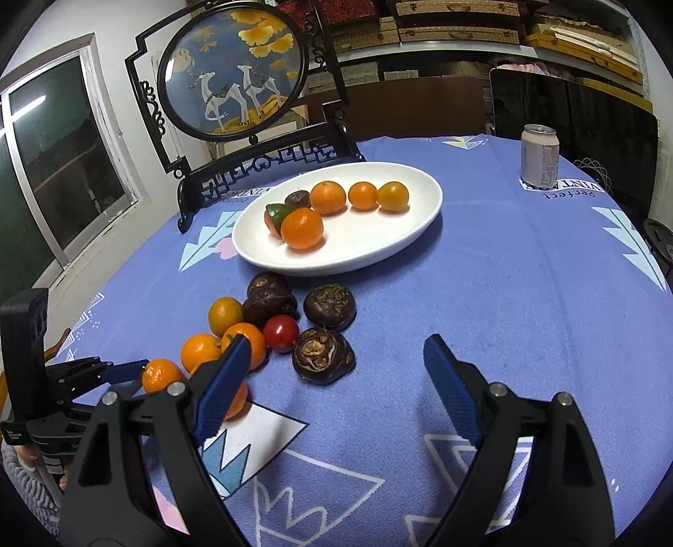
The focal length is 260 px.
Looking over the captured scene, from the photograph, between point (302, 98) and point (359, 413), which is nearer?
point (359, 413)

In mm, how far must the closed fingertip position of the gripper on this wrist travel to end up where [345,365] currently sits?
48

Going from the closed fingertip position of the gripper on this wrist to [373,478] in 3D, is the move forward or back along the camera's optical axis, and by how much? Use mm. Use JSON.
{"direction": "back", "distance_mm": 19}

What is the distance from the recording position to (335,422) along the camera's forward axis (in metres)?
0.144

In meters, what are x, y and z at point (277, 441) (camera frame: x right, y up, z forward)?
(-0.039, -0.115, 0.139)

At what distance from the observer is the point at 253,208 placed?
0.346 metres

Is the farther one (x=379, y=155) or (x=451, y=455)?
(x=379, y=155)

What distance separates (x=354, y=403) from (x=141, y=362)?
206 mm

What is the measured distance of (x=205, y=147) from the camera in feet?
4.372

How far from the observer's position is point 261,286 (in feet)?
0.761

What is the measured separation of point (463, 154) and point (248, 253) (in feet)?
1.398

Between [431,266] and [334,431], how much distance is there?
163mm

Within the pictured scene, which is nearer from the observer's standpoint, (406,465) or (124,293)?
(406,465)

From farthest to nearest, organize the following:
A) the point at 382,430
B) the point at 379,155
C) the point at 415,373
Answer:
the point at 379,155 → the point at 415,373 → the point at 382,430

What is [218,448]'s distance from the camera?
0.137 metres

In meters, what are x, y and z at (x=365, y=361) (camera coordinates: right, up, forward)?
(0.020, -0.067, 0.174)

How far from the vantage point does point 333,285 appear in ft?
0.688

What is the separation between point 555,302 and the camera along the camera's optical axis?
0.156 meters

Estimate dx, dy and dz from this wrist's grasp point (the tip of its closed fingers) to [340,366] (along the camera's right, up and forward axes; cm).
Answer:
(0.1, -3.0, 3.5)

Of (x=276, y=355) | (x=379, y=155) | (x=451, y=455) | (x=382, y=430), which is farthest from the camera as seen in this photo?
(x=379, y=155)

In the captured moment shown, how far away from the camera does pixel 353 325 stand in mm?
201

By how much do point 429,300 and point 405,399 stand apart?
0.278 ft

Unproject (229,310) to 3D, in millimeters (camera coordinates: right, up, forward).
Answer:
(-91, -36, 203)

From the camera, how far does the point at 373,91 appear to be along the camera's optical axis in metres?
0.942

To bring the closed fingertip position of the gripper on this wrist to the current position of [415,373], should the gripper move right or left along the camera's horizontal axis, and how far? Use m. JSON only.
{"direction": "right", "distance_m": 0.052}

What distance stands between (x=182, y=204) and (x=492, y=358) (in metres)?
0.553

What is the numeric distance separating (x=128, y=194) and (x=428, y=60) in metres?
1.639
